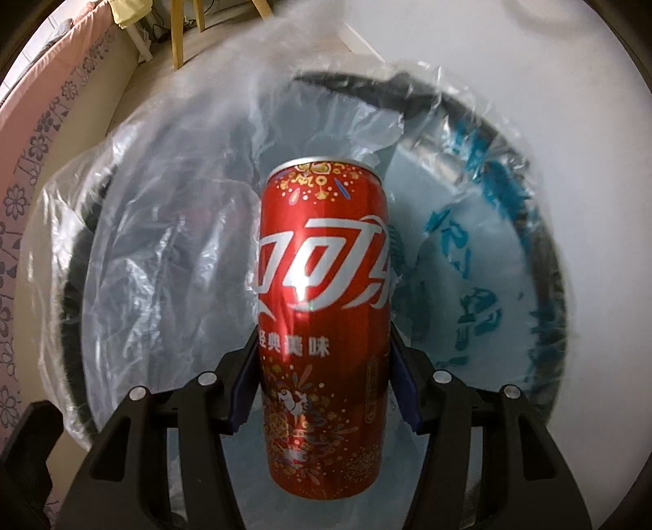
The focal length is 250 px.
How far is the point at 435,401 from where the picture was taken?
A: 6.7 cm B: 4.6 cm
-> A
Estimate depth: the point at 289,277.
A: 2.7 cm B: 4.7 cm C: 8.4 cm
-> C
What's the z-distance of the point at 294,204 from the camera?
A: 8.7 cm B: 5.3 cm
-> A
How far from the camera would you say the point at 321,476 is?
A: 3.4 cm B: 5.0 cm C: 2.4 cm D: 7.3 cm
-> D
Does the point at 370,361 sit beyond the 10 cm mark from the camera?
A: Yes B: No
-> B
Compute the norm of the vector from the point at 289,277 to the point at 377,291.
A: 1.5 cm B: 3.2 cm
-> B
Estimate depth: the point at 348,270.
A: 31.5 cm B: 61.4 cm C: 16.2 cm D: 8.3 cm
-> D
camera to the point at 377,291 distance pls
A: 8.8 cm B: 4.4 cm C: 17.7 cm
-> A
